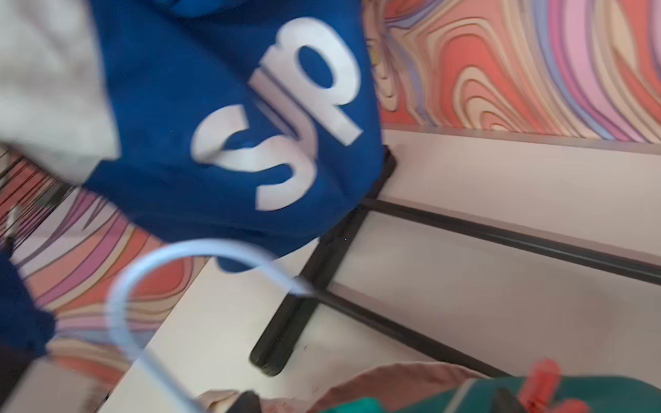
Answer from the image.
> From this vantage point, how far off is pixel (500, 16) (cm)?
45.9
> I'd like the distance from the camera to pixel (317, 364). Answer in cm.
48.5
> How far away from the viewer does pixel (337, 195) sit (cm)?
38.5
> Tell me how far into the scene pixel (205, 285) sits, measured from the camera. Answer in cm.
68.4
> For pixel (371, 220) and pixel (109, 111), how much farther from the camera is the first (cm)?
33.0
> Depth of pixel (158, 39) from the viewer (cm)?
26.5
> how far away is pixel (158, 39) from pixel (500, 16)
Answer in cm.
42.7
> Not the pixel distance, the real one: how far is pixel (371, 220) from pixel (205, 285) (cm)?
33.1
